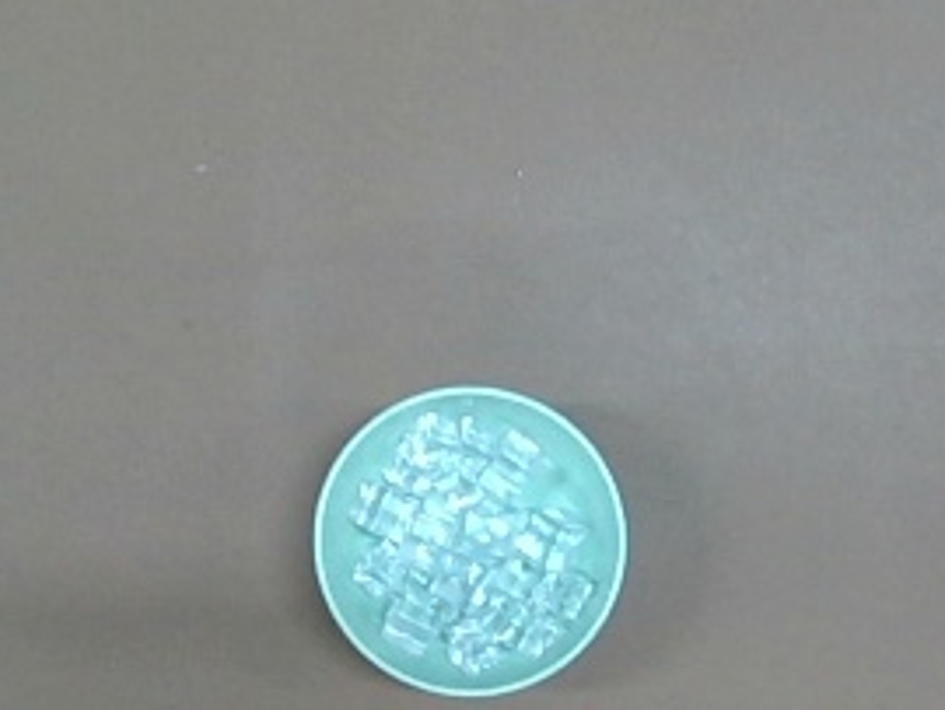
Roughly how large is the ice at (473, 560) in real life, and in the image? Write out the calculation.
Real span ≈ 11.7 cm
Edges: (406, 432), (528, 664)
Span in pixels = sqrt((528 - 406)^2 + (664 - 432)^2) = 262 px
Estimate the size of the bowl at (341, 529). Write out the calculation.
Real span ≈ 13.8 cm
Edges: (313, 543), (628, 543)
Span in pixels = 628 - 313 = 315 px
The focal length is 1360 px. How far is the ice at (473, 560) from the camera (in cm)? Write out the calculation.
Distance = focal length * real span / span in pixels = 1360 * 11.7 / 262 = 60.7 cm
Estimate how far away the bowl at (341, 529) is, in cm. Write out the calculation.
Distance = focal length * real span / span in pixels = 1360 * 13.8 / 315 = 59.6 cm
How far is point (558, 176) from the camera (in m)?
0.621
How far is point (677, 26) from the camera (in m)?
0.615
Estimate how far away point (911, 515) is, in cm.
64.5
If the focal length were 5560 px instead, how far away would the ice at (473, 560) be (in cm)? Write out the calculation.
Distance = focal length * real span / span in pixels = 5560 * 11.7 / 262 = 248.3 cm
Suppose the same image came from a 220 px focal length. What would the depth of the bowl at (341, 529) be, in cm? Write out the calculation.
Distance = focal length * real span / span in pixels = 220 * 13.8 / 315 = 9.6 cm
